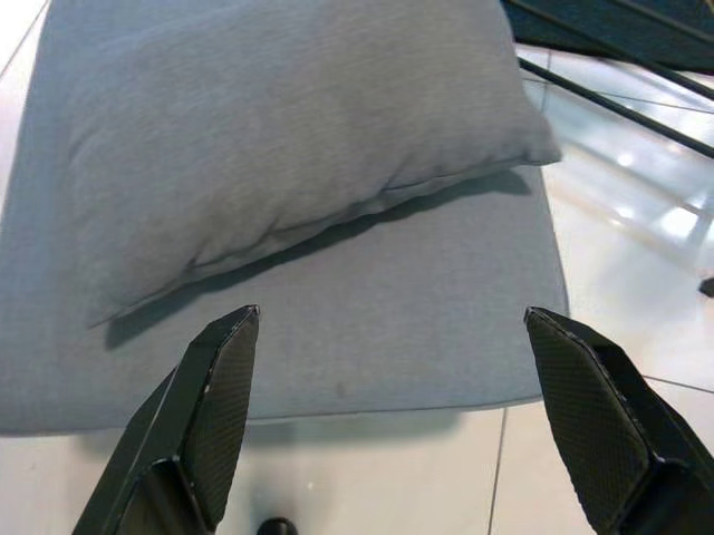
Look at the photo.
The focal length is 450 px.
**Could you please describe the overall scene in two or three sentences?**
A plain grey pillow rests at an angle on a flat, grey, fabric-covered surface, casting a shadow along its lower edge. Around it is a shiny, pale tiled floor, with thin dark bars and a dark area towards the upper right. Two black gripper fingers with textured inner faces reach in from the bottom of the view.

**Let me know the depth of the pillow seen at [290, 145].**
About 32.2 centimetres.

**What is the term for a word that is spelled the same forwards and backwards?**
A palindrome

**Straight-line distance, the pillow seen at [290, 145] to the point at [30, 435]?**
Somewhere around 32.2 centimetres.

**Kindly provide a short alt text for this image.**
A grey pillow on a grey cushioned surface, seen between black gripper fingers.

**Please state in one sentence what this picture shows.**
The picture shows a grey pillow lying on a flat grey cushioned surface above a glossy pale tiled floor, with two black gripper fingers in the foreground.

